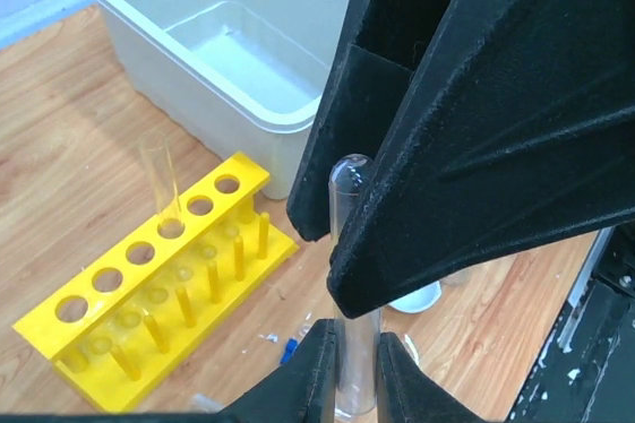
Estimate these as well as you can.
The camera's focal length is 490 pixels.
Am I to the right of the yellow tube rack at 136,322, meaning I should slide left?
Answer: Yes
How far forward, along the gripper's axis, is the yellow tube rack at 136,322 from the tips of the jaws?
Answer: Approximately 161 mm.
